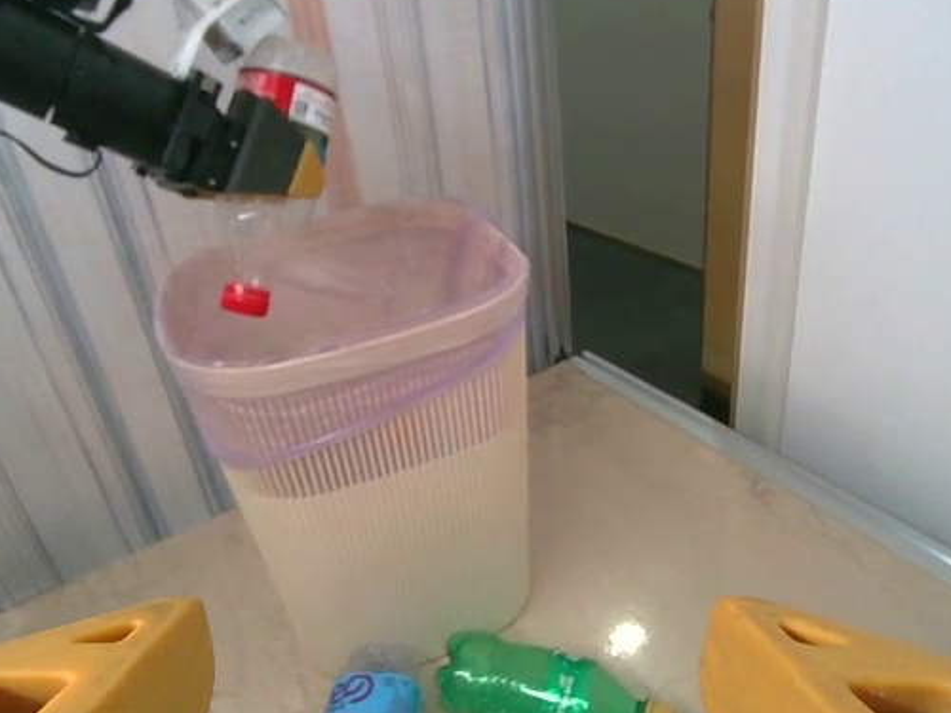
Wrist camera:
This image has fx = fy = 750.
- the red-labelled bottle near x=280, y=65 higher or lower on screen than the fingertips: higher
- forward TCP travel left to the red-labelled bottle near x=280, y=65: 40.5 centimetres
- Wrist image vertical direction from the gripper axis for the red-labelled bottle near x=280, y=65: up
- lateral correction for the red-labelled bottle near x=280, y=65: left 10.8 centimetres
